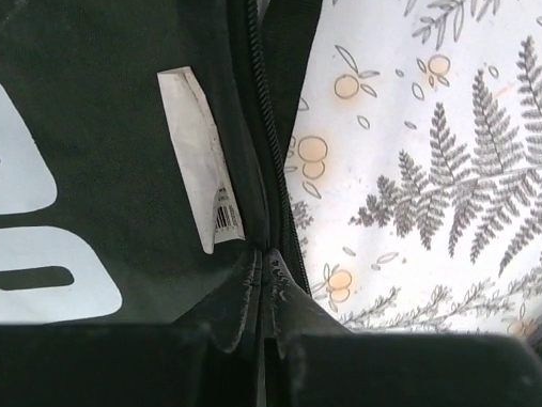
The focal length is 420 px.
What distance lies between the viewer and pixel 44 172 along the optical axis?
13.4cm

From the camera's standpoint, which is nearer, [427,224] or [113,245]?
[113,245]

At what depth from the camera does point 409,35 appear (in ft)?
0.454

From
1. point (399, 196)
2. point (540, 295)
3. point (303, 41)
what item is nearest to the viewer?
point (303, 41)

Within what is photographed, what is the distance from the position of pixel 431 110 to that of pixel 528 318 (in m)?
0.129

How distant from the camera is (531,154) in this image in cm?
16.7

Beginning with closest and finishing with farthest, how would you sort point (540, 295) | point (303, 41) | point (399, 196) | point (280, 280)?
point (280, 280) < point (303, 41) < point (399, 196) < point (540, 295)

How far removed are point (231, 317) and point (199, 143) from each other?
0.228 ft

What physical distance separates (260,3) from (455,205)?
0.360 feet

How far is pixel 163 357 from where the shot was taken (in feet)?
0.108

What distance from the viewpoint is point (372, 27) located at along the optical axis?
0.443 ft

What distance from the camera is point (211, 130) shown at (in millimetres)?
137

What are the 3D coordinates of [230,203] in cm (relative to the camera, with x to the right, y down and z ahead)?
(-1.4, 0.0, 14.8)

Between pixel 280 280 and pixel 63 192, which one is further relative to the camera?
pixel 63 192

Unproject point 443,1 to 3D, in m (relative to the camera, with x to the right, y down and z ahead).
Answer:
(0.056, -0.066, 0.136)

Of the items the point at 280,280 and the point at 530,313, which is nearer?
the point at 280,280

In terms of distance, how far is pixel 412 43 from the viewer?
14.0cm

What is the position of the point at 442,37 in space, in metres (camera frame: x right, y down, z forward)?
(0.058, -0.056, 0.141)

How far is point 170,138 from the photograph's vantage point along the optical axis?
0.136 m

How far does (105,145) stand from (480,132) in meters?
0.136

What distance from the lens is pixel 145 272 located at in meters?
0.155

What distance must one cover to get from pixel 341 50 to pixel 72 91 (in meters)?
0.086

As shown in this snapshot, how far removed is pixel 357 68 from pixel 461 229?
0.084m
